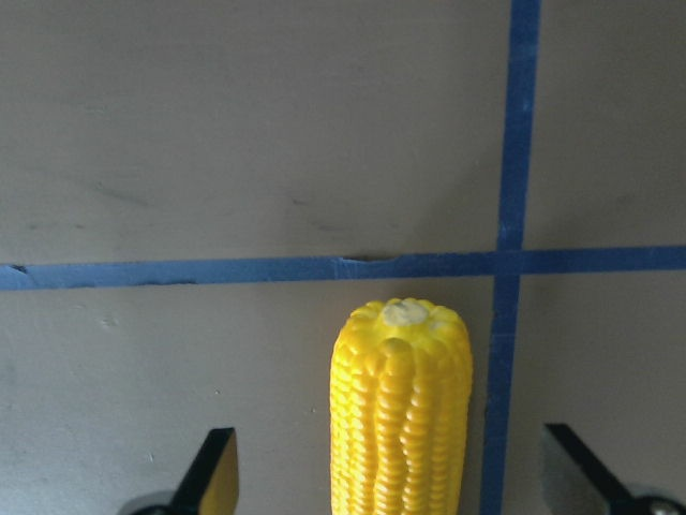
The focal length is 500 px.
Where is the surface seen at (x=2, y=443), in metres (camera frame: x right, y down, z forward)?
(-0.154, 0.084, 0.220)

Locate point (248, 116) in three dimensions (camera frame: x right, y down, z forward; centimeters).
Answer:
(-3.5, -5.0, 17.5)

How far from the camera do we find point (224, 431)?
0.142 m

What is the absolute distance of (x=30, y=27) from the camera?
16.7cm

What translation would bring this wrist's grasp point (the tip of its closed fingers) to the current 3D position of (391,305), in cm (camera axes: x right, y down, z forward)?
(0.4, -4.1, 1.3)

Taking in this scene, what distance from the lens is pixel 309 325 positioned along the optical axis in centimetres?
20.1

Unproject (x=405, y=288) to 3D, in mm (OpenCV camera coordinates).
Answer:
(23, 12, 195)

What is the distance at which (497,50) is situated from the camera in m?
0.168

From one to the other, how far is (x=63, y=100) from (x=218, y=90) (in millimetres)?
55

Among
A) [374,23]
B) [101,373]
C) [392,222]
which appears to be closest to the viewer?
[374,23]

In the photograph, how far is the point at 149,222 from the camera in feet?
0.615

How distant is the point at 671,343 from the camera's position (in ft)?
0.660

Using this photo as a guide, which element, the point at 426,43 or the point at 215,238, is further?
the point at 215,238

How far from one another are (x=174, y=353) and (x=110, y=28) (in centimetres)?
12.3

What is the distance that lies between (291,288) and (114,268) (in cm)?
6.9

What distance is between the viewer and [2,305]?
0.199 m

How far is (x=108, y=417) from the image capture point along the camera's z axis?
0.215m

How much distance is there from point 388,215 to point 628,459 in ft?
0.510

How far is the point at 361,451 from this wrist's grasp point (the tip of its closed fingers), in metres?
0.011

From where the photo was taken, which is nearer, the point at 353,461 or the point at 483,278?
the point at 353,461

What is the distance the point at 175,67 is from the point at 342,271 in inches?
3.71

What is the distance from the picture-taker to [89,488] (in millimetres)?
227

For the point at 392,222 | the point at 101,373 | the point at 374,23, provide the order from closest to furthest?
the point at 374,23
the point at 392,222
the point at 101,373

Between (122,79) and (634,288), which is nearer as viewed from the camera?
(122,79)

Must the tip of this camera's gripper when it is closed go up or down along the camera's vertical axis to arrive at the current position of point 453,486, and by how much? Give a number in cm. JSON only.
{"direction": "down", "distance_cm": 2.4}

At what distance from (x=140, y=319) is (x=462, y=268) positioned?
130 millimetres

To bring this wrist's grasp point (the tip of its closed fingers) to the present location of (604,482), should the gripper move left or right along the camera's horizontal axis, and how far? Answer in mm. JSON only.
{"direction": "right", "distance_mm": 47}
